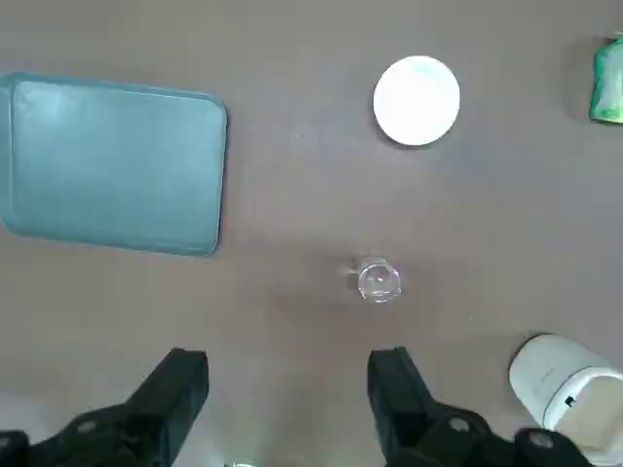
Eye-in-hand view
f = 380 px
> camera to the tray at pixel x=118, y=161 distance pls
58.3 centimetres
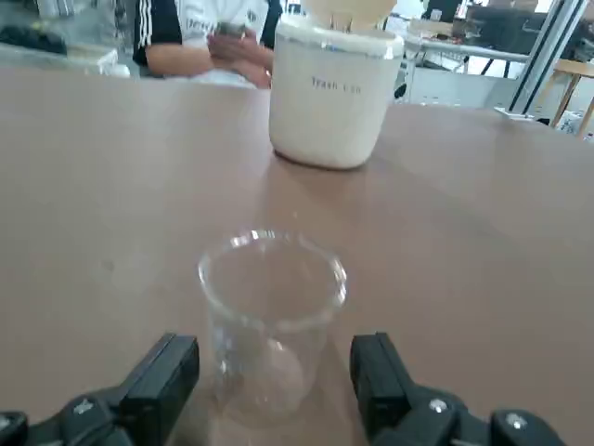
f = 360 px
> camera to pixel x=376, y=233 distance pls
30.7 centimetres
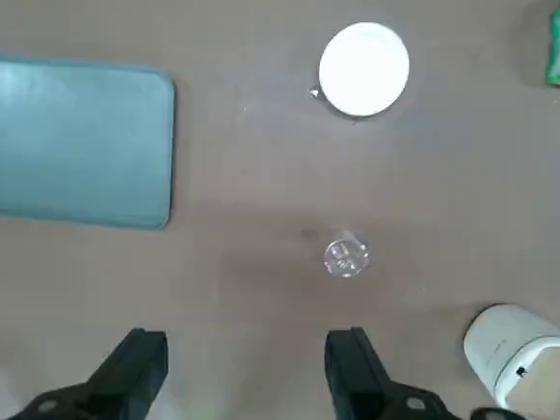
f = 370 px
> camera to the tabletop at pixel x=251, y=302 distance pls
62.6 centimetres
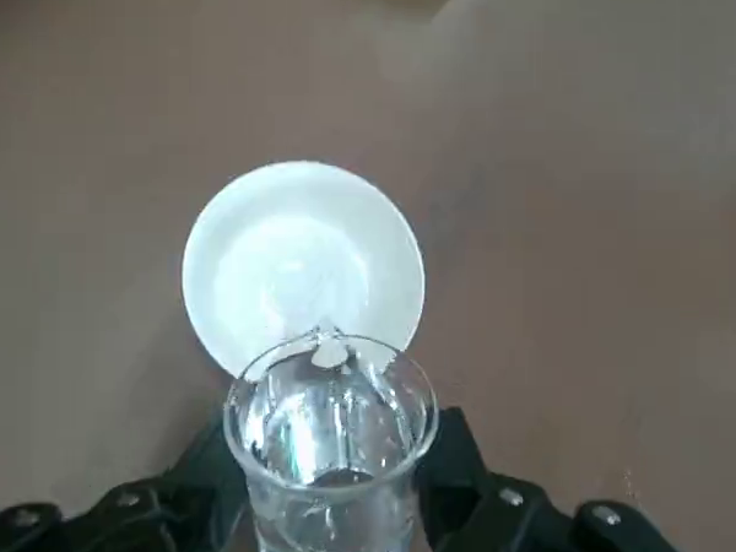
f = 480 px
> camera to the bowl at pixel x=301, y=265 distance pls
26.7 centimetres
